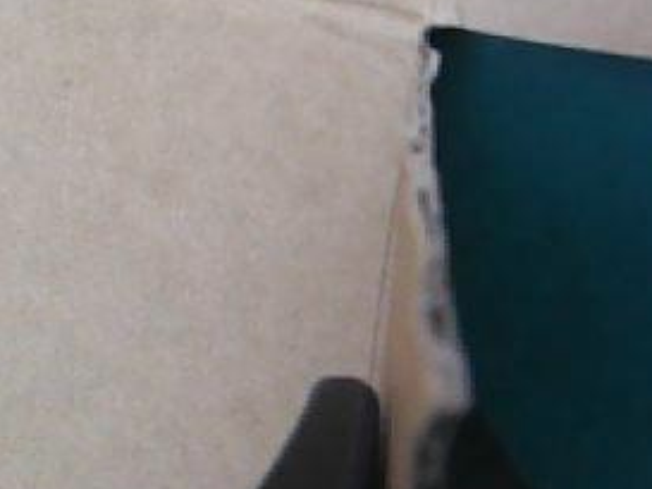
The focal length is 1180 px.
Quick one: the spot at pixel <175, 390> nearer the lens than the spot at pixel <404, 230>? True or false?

False

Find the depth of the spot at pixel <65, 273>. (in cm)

18.3 cm

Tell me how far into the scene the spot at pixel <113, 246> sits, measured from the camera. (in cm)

17.7 cm

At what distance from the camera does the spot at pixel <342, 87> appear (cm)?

15.1 cm

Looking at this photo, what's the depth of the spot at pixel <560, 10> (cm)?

13.4 cm

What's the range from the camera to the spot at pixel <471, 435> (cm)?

10.6 cm

